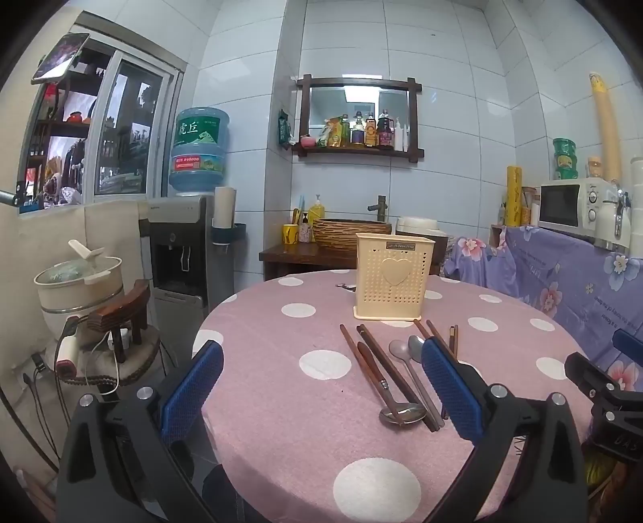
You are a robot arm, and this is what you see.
### How far is the point at [295, 255] from where the picture was taken? Answer in a sentence.
It's about 1.055 metres away.

### Can you tell if the point at [252, 245] is closer to the camera than the point at [384, 195]? Write 1 for yes and 0 for no.
1

### what is distance of the point at [397, 415] to the camera
Tell me briefly.
Somewhere near 0.205 metres.

### So how far away from us is the point at [459, 282] in this picture? Answer in a sentence.
That's 0.714 metres.

### The point at [459, 282] and the point at [328, 155]: distance? Answer in a sentence.
My estimate is 1.060 metres.

